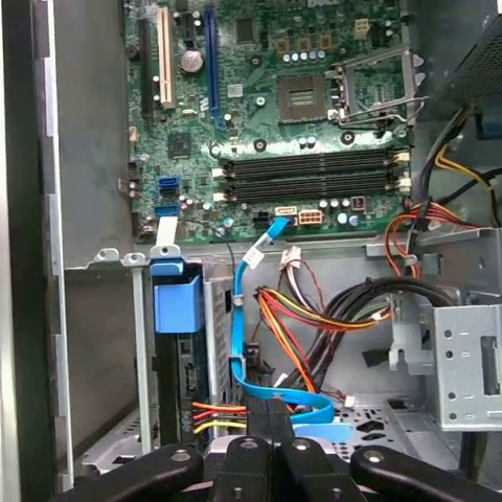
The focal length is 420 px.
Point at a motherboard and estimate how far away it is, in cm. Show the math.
Position in the image: (274, 109)
Edge pixels: (129, 122), (413, 116)
Apparent size = sqrt((413 - 129)^2 + (122 - 116)^2) = 284 px
Physical size ≈ 24.6 cm
Distance from the camera = focal length * physical size / apparent size = 420 * 24.6 / 284 = 36.4 cm
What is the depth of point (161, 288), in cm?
22.6
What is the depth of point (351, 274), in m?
0.360
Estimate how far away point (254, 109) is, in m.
0.363
